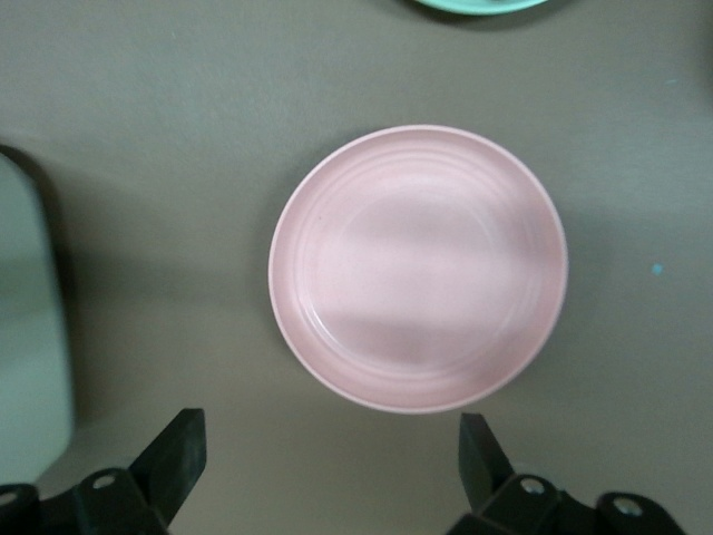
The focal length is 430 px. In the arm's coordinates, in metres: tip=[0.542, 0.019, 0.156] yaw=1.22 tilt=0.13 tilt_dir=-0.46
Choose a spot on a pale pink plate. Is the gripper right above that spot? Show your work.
Pale pink plate: pixel (418, 268)
Where the gripper would land: (348, 309)
Gap right in the picture ≈ 0.051 m
Gap up in the picture ≈ 0.032 m
Picture right, in the arm's axes = (cos(yaw), sin(yaw)) = (cos(1.22), sin(1.22)) = (0.344, 0.939)
Picture up, in the arm's axes = (-sin(yaw), cos(yaw)) = (-0.939, 0.344)
Move = gap right * picture right + gap up * picture up = 0.051 * (0.344, 0.939) + 0.032 * (-0.939, 0.344) = (-0.013, 0.059) m
New position = tip + move = (0.542, 0.019) + (-0.013, 0.059) = (0.529, 0.078) m
Distance to move = sqrt((-0.013)^2 + 0.059^2) = 0.060 m
Lined up (within 0.02 m)? 0.060 >= 0.02, so no
